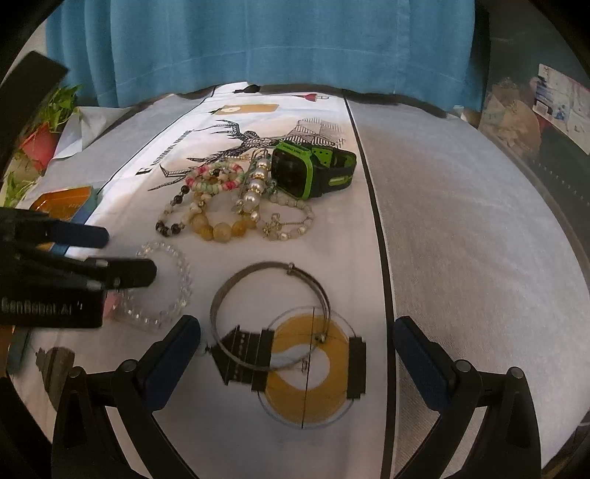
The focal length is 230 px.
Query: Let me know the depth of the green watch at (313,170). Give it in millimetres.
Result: Around 150 mm.
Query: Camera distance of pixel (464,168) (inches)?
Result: Around 9.0 in.
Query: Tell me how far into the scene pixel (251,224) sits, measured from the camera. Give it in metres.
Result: Around 0.155 m.
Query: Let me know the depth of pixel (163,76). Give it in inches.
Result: Around 15.9 in.
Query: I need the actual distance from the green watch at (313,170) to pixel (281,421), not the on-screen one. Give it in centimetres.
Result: Around 15.2 cm.
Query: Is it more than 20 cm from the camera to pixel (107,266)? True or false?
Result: False.
